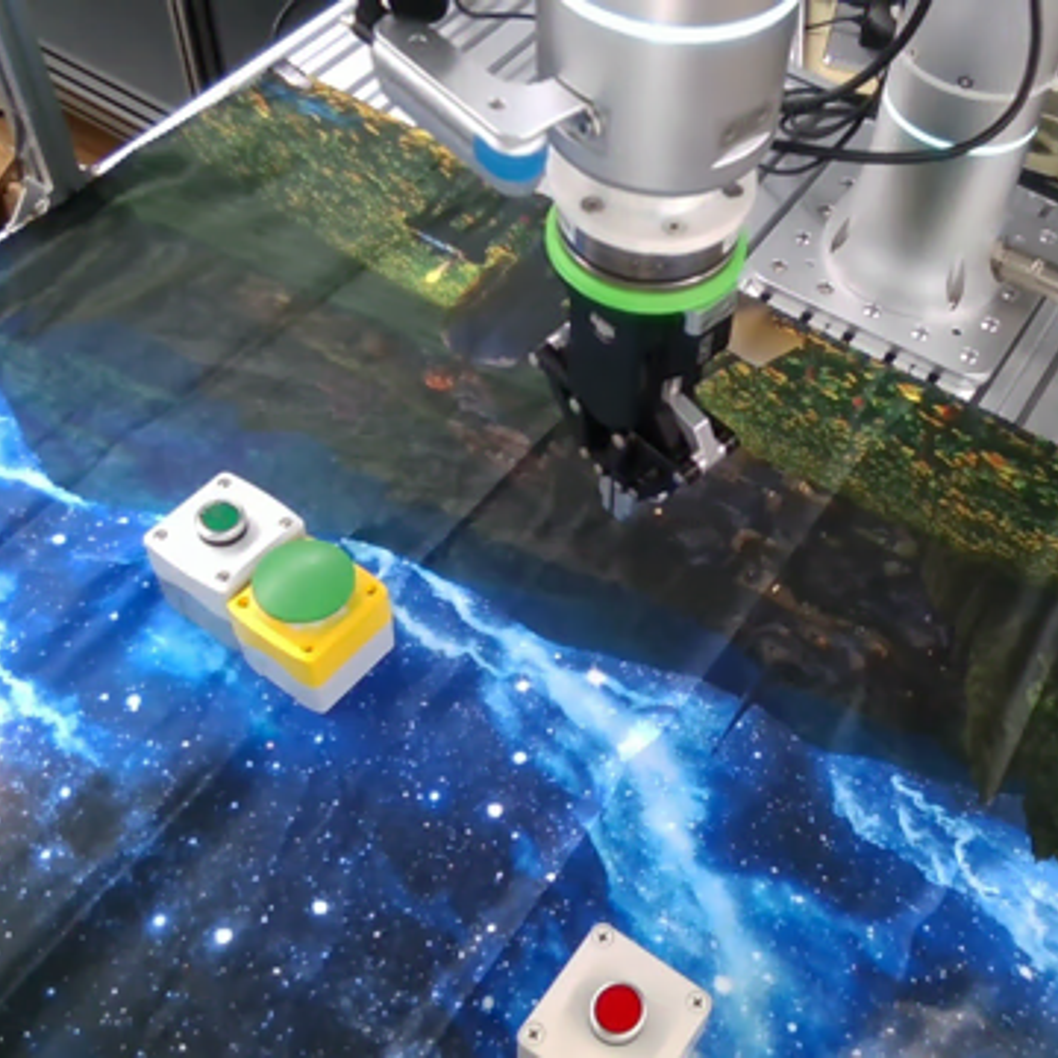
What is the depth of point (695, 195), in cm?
52.3
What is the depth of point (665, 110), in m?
0.487
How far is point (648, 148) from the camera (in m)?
0.502
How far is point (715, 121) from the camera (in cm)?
49.7
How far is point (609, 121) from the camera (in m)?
0.496
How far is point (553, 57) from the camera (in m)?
0.495
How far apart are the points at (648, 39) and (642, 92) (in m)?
0.019
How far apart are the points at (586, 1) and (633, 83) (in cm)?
3.3
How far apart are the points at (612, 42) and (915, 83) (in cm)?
58.6
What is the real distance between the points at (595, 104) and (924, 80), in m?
0.565
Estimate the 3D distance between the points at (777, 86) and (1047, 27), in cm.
51.3
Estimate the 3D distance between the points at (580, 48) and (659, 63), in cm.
3.0
